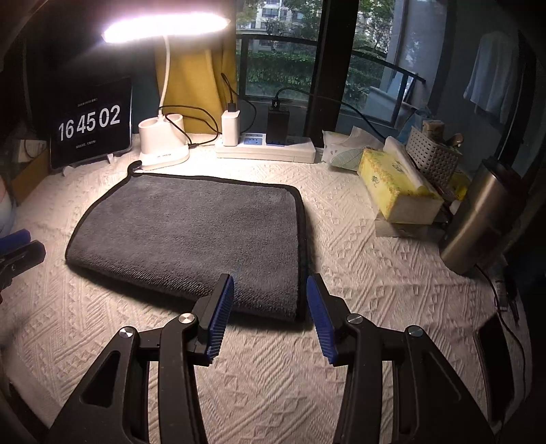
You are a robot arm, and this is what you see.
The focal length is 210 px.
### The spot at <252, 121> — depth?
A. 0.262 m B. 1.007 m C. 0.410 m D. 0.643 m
C

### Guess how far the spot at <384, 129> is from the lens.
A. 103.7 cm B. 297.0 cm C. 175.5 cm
C

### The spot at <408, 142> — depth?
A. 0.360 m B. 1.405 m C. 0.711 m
A

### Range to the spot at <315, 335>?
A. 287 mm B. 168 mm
B

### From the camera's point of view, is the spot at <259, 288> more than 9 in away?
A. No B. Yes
A

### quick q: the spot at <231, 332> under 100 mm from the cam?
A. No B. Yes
A

